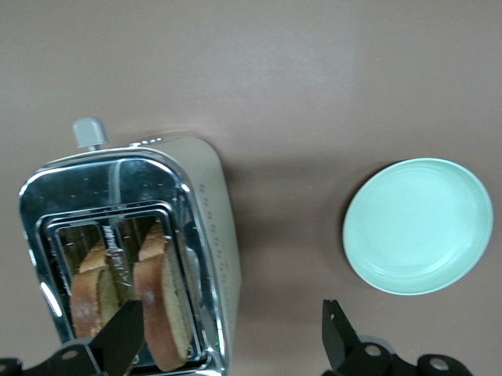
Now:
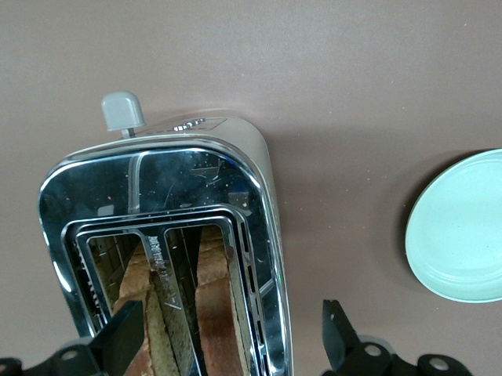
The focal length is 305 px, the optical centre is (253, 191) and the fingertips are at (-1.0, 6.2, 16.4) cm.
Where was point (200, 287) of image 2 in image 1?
[138, 261]
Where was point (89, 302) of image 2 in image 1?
[57, 283]
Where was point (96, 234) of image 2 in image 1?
[63, 225]
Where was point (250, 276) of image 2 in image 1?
[185, 258]
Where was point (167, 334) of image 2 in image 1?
[120, 307]
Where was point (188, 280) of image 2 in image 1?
[135, 260]
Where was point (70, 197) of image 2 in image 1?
[43, 196]
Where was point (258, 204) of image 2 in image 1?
[185, 198]
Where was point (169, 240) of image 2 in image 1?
[122, 230]
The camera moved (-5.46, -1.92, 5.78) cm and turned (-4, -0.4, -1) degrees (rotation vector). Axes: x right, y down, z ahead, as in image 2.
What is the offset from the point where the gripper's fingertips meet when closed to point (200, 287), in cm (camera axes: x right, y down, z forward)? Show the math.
In image 1: (138, 261)
Lens distortion: small
With the camera's turn undone = (138, 261) rotated by (4, 0.4, 1) degrees = (141, 237)
Parallax in x = 141 - 200 = -59 px
Pixels from centre = 141 - 253 = -112 px
Depth = (focal length × move right - pixels from centre × move ahead) / parallax = (305 × (-5.46) - (-112) × 5.78) / (-59) = (-1665.3 - (-647.36)) / (-59) = -1017.94 / (-59) = 17.3 cm
Right of the camera = (x - centre x) × depth / focal length = (200 - 253) × 17.3 / 305 = -3.0 cm
Down from the camera = (y - centre y) × depth / focal length = (287 - 191) × 17.3 / 305 = 5.4 cm
From the fingertips = (right, down, depth) - fingertips = (-3.0, 5.4, 17.3) - (-1.0, 6.2, 16.4) = (-2.0, -0.8, 0.9) cm
Between the fingers? maybe
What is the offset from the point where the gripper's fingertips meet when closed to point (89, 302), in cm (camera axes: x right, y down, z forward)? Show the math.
In image 1: (57, 283)
Lens distortion: small
With the camera's turn undone = (57, 283) rotated by (4, 0.4, 1) degrees = (62, 257)
Parallax in y = 257 - 302 = -45 px
Pixels from centre = 257 - 191 = 66 px
Depth = (focal length × move down - pixels from centre × move ahead) / parallax = (305 × (-1.92) - 66 × 5.78) / (-45) = (-585.6 - 381.48) / (-45) = -967.08 / (-45) = 21.5 cm
Right of the camera ≈ -11.7 cm
Down from the camera ≈ 8.0 cm
From the fingertips = (right, down, depth) - fingertips = (-11.7, 8.0, 21.5) - (-1.0, 6.2, 16.4) = (-10.7, 1.8, 5.1) cm
Between the fingers? no
